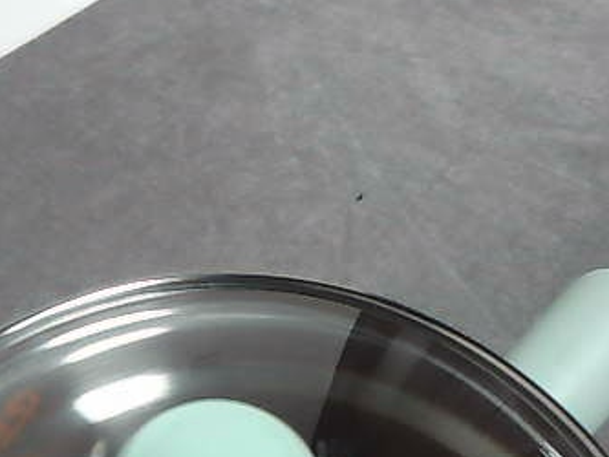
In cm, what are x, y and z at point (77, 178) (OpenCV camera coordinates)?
(-13.0, -2.9, 46.8)

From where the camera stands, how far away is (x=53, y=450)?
0.596 ft

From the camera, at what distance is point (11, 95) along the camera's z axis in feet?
1.74

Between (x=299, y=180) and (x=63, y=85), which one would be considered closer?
(x=299, y=180)

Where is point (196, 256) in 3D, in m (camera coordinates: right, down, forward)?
(-0.055, 0.014, 0.421)

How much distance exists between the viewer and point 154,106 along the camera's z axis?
52.4cm

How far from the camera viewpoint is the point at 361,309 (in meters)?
0.20

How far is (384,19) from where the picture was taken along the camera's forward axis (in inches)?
24.22

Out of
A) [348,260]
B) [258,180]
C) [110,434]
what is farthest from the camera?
[258,180]

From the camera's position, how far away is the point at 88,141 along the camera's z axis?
0.49 metres

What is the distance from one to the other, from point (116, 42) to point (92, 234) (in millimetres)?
206

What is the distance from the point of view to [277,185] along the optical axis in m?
0.47

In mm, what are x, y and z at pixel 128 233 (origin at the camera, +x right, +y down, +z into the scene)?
(-93, 2, 433)

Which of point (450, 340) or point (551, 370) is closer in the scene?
point (450, 340)

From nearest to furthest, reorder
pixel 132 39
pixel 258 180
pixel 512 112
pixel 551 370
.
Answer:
pixel 551 370, pixel 258 180, pixel 512 112, pixel 132 39

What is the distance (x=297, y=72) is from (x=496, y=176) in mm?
157

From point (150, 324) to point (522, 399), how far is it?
85mm

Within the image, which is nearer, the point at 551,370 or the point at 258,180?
the point at 551,370

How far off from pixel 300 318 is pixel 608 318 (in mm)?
87

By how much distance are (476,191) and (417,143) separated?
0.170 feet

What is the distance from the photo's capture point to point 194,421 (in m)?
0.12

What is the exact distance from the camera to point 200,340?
0.647ft

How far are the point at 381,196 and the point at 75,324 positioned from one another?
28.9cm
